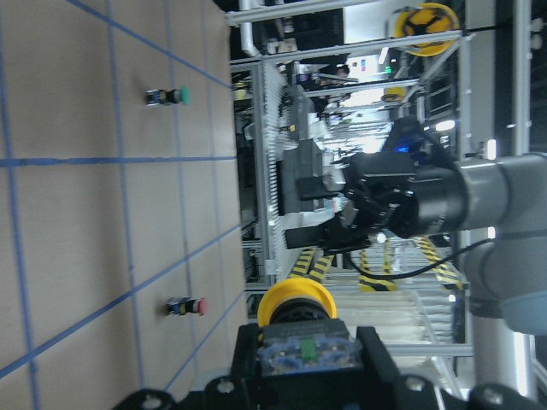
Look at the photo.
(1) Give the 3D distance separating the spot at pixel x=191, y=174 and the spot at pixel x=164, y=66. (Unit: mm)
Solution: approximately 268 millimetres
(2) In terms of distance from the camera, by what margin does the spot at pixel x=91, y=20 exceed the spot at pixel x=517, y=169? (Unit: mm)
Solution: approximately 239 millimetres
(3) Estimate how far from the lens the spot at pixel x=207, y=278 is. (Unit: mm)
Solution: approximately 1094 millimetres
